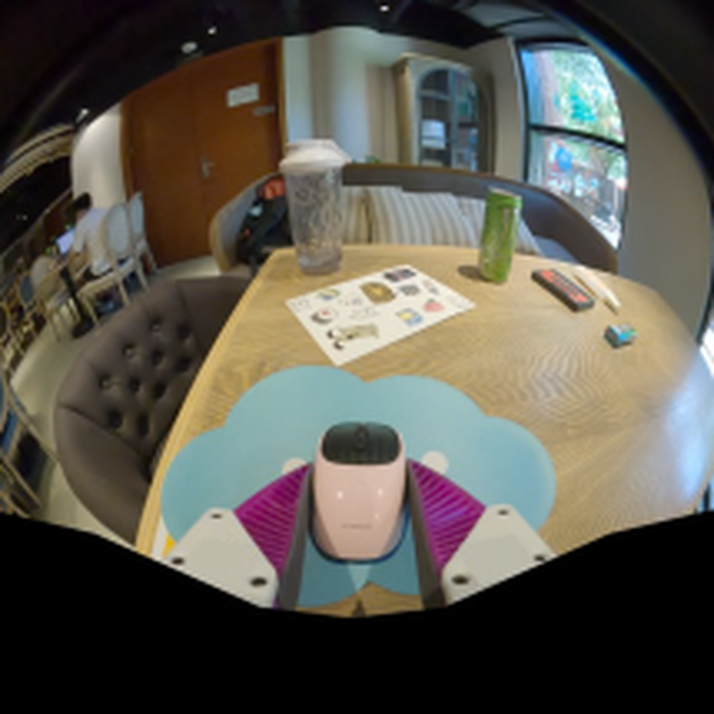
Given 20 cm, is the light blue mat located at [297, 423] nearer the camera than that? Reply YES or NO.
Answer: NO
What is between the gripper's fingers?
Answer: A computer mouse
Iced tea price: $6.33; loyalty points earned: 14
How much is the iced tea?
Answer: $6.33
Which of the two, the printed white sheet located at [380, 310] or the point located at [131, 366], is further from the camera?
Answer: point located at [131, 366]
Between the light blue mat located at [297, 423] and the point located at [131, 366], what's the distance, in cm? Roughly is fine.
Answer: 49
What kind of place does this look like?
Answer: A café or lounge
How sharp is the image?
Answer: It is rather soft and low in resolution, with little fine detail.
